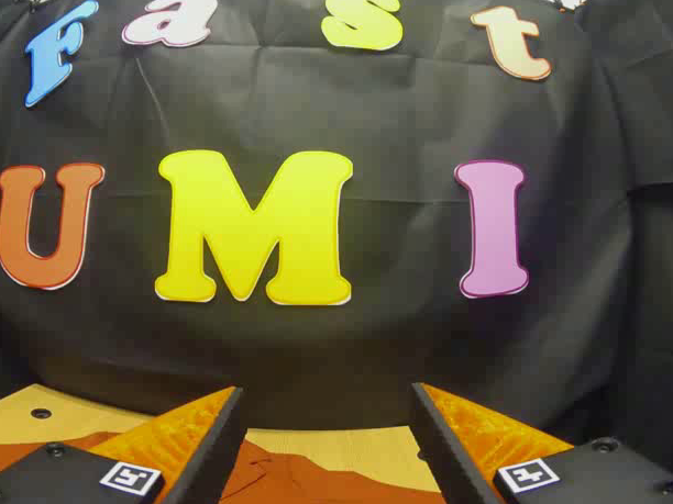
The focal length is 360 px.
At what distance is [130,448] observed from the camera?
7.6 cm

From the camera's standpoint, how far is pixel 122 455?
71 mm

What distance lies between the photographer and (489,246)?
391mm

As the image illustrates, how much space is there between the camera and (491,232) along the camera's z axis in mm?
389
